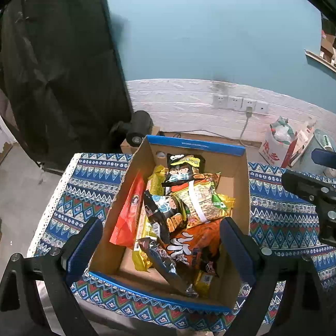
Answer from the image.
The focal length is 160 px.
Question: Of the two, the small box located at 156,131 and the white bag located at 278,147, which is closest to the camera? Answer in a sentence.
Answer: Looking at the small box located at 156,131 and the white bag located at 278,147, what sits nearer the lens is the white bag.

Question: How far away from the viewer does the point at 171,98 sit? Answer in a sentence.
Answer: Along the camera's viewing axis, the point at 171,98 is 86.3 centimetres out.

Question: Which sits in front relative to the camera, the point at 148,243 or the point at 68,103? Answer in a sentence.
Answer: Measured from the camera, the closer of the point at 148,243 and the point at 68,103 is the point at 148,243.

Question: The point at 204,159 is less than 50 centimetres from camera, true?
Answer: yep

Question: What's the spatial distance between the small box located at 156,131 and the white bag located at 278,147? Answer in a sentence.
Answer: A straight line from the small box located at 156,131 to the white bag located at 278,147 would be 72.9 centimetres long.

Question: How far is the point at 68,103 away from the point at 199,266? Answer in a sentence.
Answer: The straight-line distance between the point at 68,103 and the point at 199,266 is 61.9 centimetres.

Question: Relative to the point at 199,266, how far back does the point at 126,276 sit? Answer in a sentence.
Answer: The depth of the point at 126,276 exceeds that of the point at 199,266 by 5.7 centimetres.

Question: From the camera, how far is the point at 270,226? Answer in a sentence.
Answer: The range from the camera to the point at 270,226 is 29.6 centimetres.

